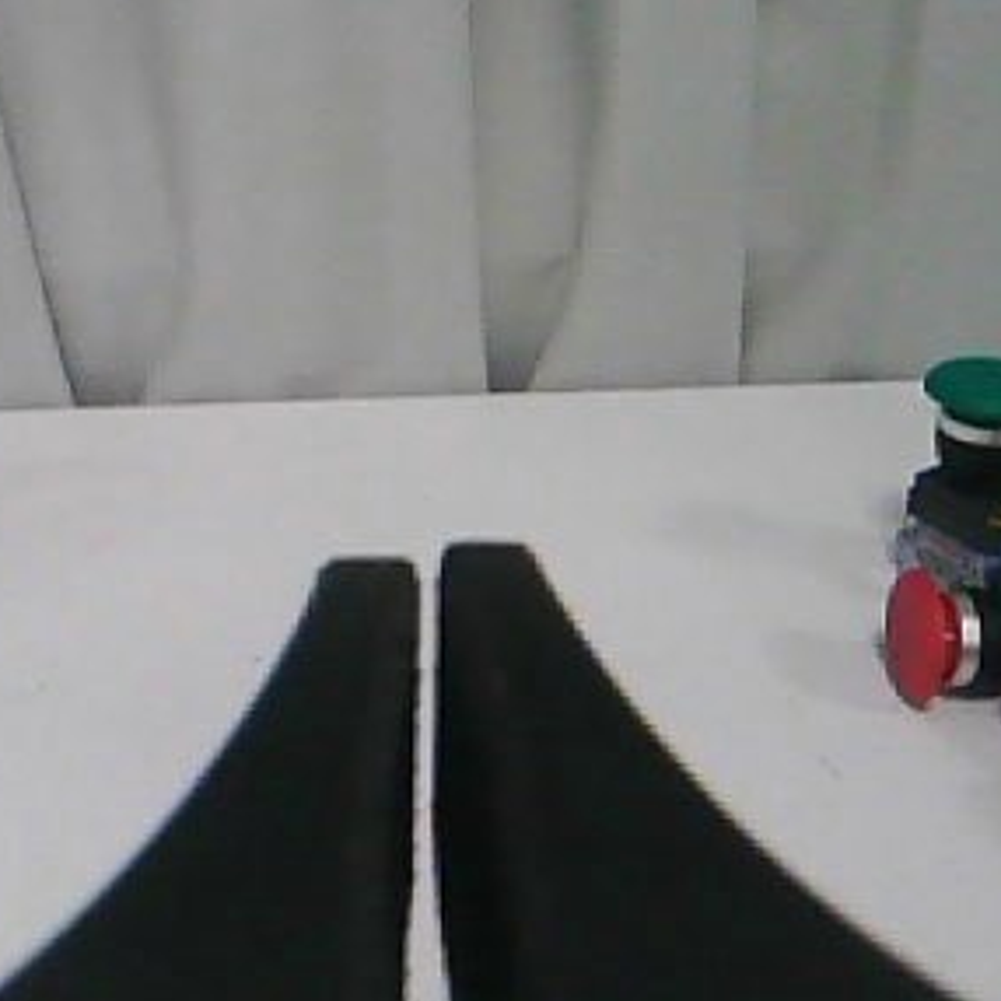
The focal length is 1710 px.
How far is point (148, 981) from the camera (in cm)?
6.9
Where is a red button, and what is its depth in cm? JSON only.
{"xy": [922, 607], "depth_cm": 49.9}
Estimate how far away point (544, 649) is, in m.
0.10
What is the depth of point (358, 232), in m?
0.68
